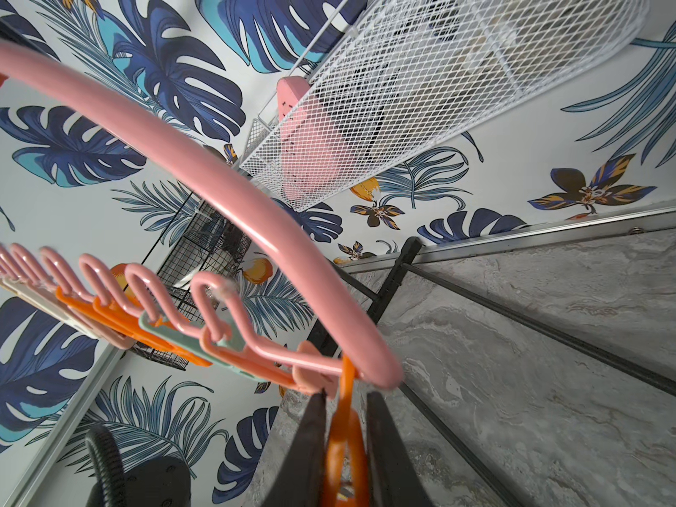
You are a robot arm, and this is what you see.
(1) camera distance: the end orange clip at pixel (344, 444) less than the surface at (187, 483)? Write 1 for yes and 0 for no.
Solution: 1
(2) camera distance: the surface at (606, 185) less than the surface at (124, 62)? Write 1 for yes and 0 for no.
Solution: 1
(3) camera distance: the surface at (674, 90) less than the surface at (641, 149)? Write 1 for yes and 0 for no.
Solution: 1
(4) What distance is the surface at (589, 415) from the camera at?
Solution: 30.8 centimetres
(5) Can you estimate how far the end orange clip at pixel (344, 444) is from the surface at (641, 149)?
Solution: 46.9 centimetres
(6) Based on this photo, what's the distance between the surface at (589, 415) and the surface at (369, 56)?
Solution: 43.9 centimetres
(7) Range to the surface at (369, 56)?
Solution: 29.2 centimetres
